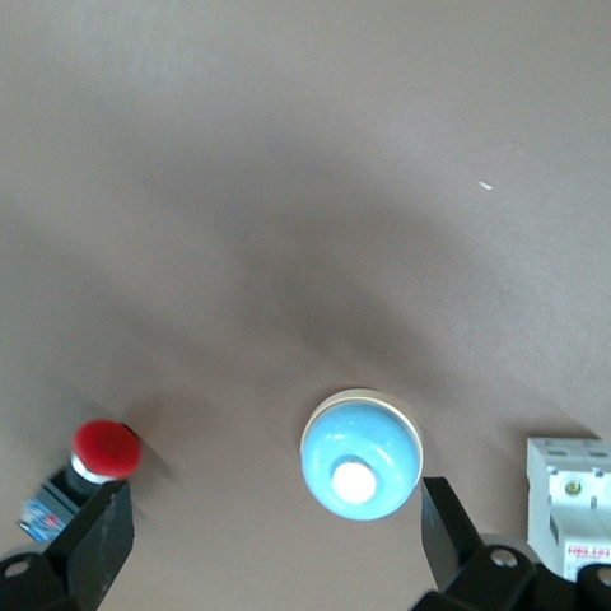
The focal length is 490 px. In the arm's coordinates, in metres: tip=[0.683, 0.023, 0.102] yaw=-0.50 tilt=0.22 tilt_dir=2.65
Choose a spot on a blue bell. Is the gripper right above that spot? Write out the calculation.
Blue bell: pixel (362, 455)
Spot straight below the gripper: (324, 404)
Offset right in the picture ≈ 0.022 m
Offset up in the picture ≈ -0.014 m
Picture right, in the arm's axes = (cos(yaw), sin(yaw)) = (cos(-0.50), sin(-0.50)) = (0.878, -0.479)
Picture up, in the arm's axes = (-sin(yaw), cos(yaw)) = (0.479, 0.878)
Move = offset right × picture right + offset up × picture up = 0.022 × (0.878, -0.479) + (-0.014) × (0.479, 0.878) = (0.013, -0.023) m
New position = tip + move = (0.683, 0.023) + (0.013, -0.023) = (0.696, 0.000) m
Distance to move = √(0.013² + (-0.023)²) = 0.026 m
Lined up (within 0.02 m)? 0.026 ≥ 0.02, so no
